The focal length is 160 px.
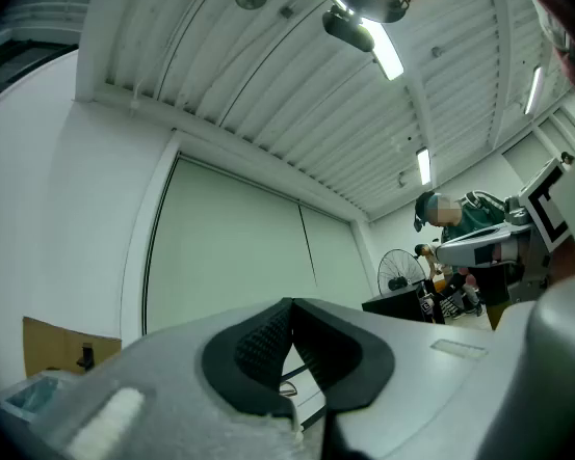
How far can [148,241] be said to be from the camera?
2.767ft

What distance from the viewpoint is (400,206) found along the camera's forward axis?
3.208m

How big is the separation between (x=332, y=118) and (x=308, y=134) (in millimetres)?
341

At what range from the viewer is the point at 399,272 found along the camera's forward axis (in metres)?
1.511

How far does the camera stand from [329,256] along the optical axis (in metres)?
2.323

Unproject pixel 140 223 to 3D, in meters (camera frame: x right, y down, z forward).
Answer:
(-0.891, -0.030, 0.748)

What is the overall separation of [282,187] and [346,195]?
61.87 inches

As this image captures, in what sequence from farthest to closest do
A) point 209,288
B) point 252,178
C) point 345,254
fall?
point 345,254, point 252,178, point 209,288

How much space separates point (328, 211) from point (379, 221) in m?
1.719

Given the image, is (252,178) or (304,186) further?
(304,186)

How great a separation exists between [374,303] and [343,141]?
6.355 feet

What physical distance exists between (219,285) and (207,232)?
45.7cm

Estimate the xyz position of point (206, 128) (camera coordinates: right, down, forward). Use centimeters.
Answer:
(-84.2, -105.0, 133.4)

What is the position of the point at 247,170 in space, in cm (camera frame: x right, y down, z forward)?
(-46.6, -69.7, 174.1)

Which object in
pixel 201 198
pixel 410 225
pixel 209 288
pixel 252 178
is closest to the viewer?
pixel 209 288

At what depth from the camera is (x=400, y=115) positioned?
1.479 meters

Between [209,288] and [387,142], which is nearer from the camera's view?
[209,288]

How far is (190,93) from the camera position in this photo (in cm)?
105.5

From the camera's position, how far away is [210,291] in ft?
3.536

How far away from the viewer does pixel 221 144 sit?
4.764 ft

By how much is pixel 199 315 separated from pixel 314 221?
1980 millimetres

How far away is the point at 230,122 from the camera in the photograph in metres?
1.426

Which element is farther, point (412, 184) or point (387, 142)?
point (412, 184)
